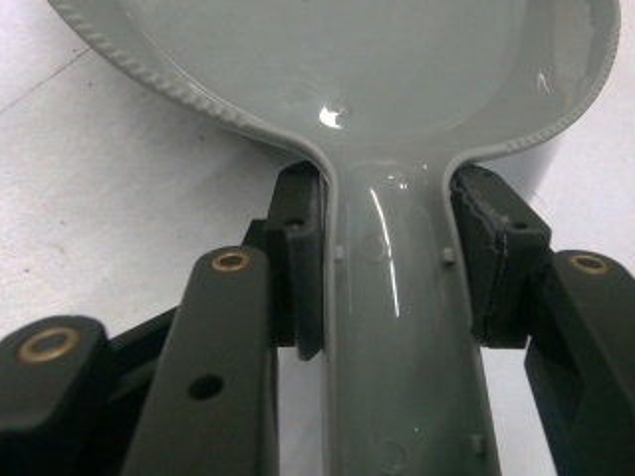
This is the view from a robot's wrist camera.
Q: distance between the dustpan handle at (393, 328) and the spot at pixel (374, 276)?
0.012 metres
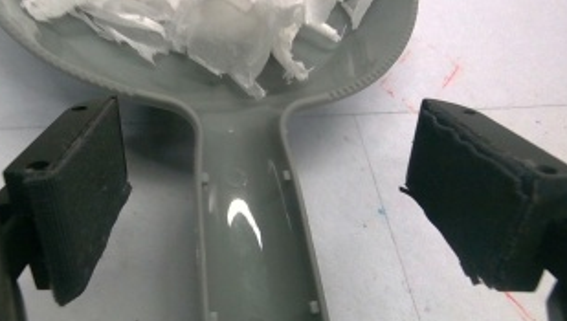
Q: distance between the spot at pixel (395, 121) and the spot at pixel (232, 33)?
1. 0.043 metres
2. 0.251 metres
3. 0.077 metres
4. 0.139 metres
3
